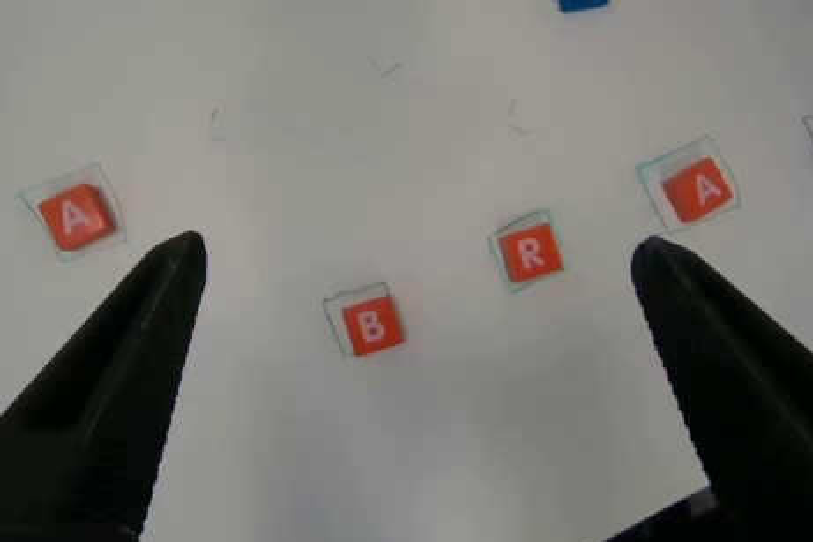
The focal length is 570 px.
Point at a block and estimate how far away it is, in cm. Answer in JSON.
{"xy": [73, 212], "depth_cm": 32.1}
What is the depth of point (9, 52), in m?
0.335
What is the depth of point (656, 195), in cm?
36.2
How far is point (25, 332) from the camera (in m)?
0.333
